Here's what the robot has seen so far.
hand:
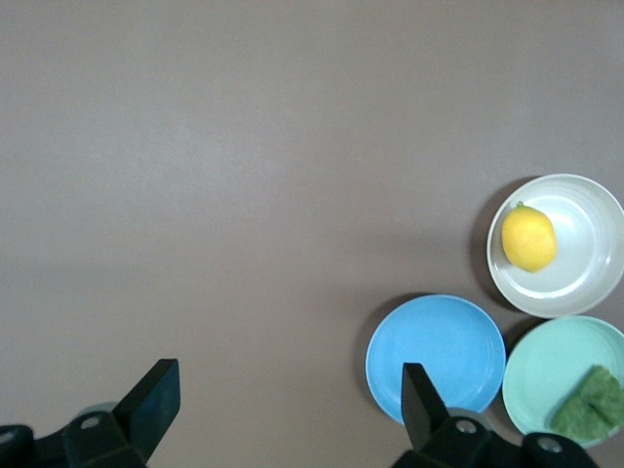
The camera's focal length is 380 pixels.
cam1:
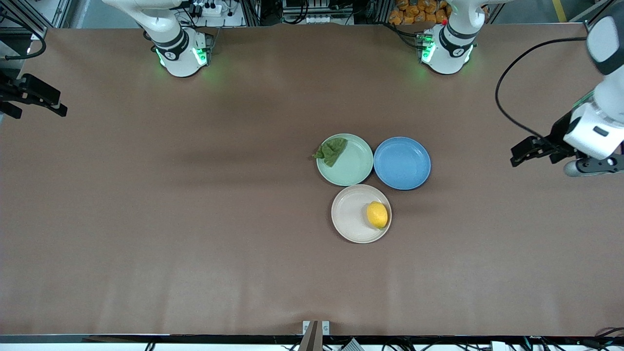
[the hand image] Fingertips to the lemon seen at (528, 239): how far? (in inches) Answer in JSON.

{"value_in": 17}

